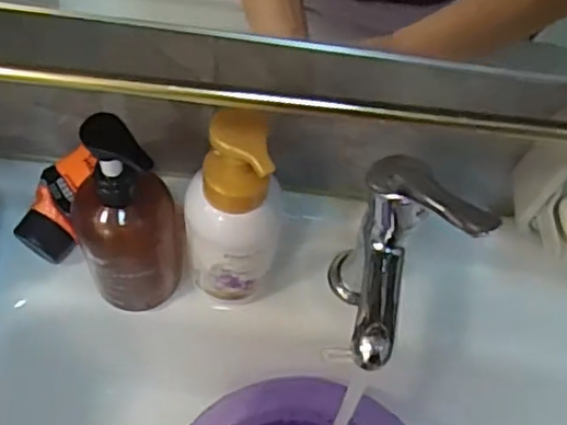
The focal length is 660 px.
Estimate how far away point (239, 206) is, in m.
0.448
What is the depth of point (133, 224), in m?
0.454
